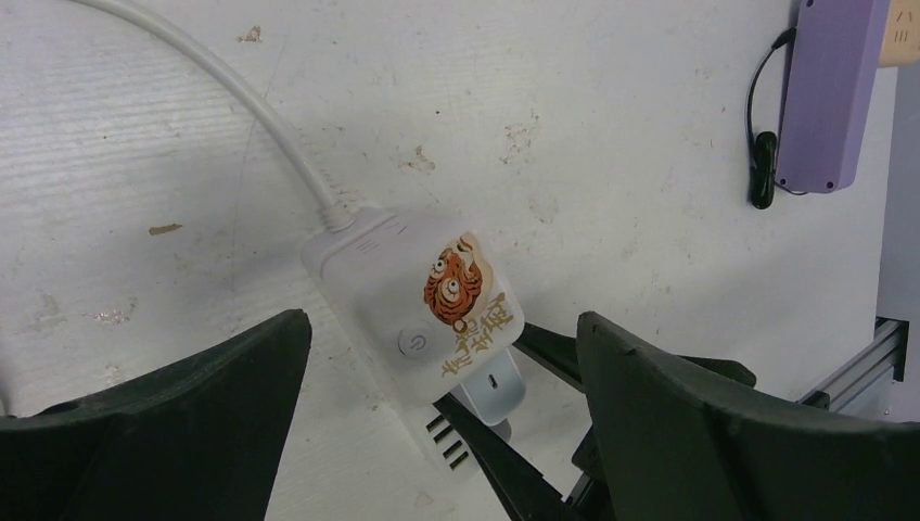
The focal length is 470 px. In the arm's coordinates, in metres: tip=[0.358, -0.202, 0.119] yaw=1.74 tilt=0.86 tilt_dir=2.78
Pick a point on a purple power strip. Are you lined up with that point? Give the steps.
Purple power strip: pixel (841, 24)
Spot straight below the gripper: (416, 306)
Error right in the picture ≈ 0.390 m
Error up in the picture ≈ 0.169 m
Picture right, in the arm's axes = (cos(yaw), sin(yaw)) = (cos(1.74), sin(1.74)) = (-0.168, 0.986)
Picture up, in the arm's axes = (-sin(yaw), cos(yaw)) = (-0.986, -0.168)
Move = error right * picture right + error up * picture up = 0.390 * (-0.168, 0.986) + 0.169 * (-0.986, -0.168) = (-0.232, 0.356) m
New position = tip + move = (0.358, -0.202) + (-0.232, 0.356) = (0.126, 0.154) m
Length of the move = sqrt((-0.232)^2 + 0.356^2) = 0.425 m
Lined up (within 0.02 m)? 0.425 >= 0.02, so no
